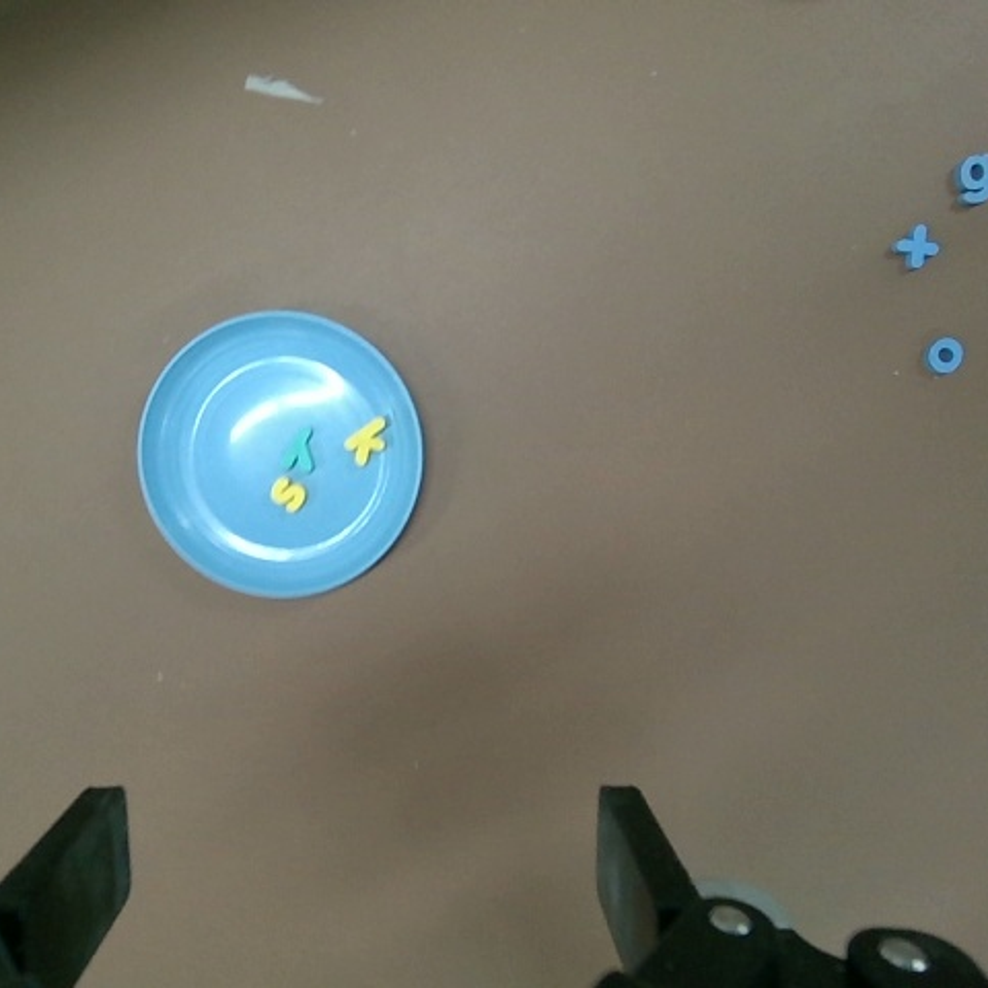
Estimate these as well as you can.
- depth of the blue plate
Answer in cm.
- 56.7 cm
- Judging by the image, how wide do you think the blue plate is? Answer in cm.
- 20.0 cm
